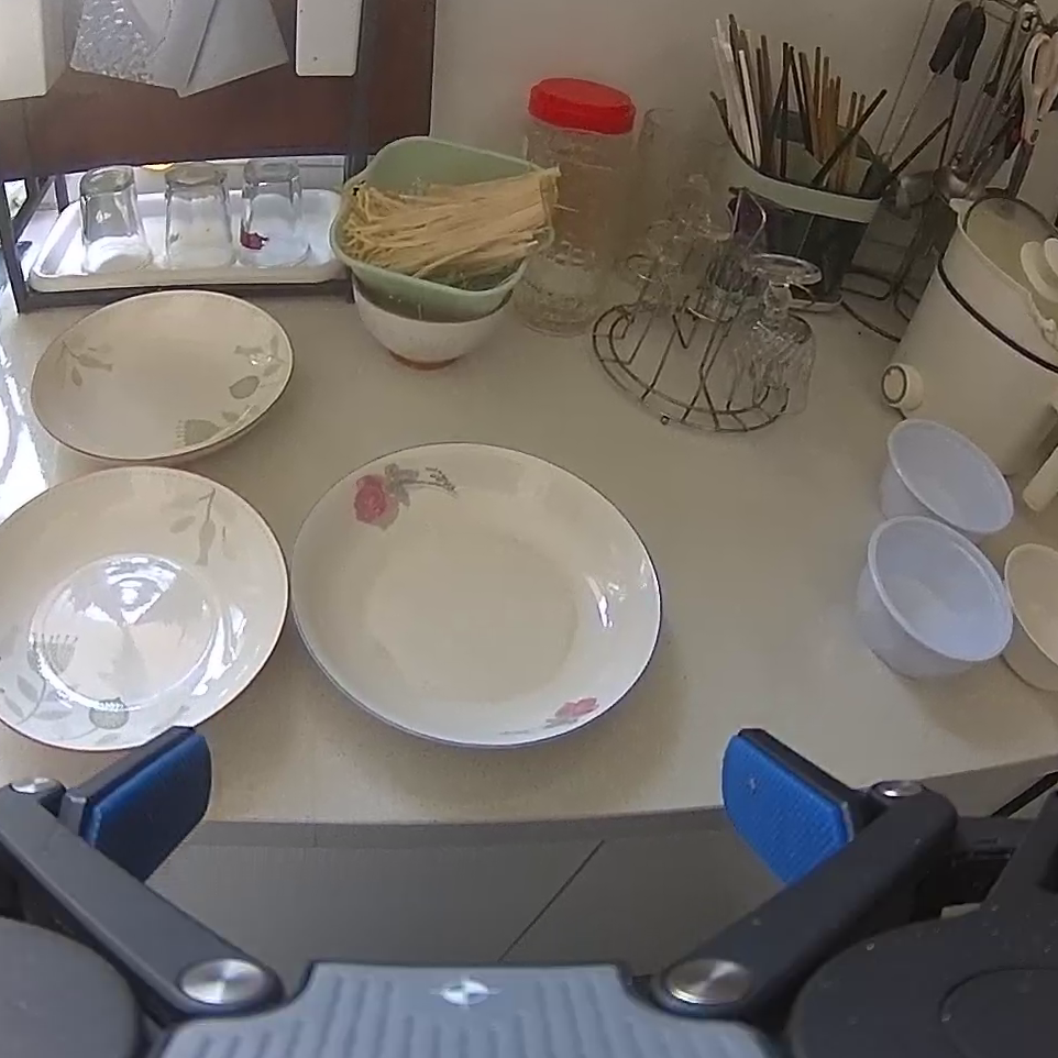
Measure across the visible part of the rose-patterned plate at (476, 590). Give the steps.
Physical size ≈ 20.2 cm
Edge pixels: (291, 596), (662, 596)
Size in the image = 662 - 291 = 371 px
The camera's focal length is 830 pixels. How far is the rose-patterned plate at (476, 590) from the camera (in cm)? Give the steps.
Distance from the camera = focal length * physical size / size in the image = 830 * 20.2 / 371 = 45.2 cm
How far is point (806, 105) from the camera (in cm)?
61.4
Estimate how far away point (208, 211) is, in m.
0.635
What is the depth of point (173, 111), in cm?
56.7
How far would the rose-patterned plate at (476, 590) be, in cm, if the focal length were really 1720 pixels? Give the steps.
Distance from the camera = focal length * physical size / size in the image = 1720 * 20.2 / 371 = 93.6 cm
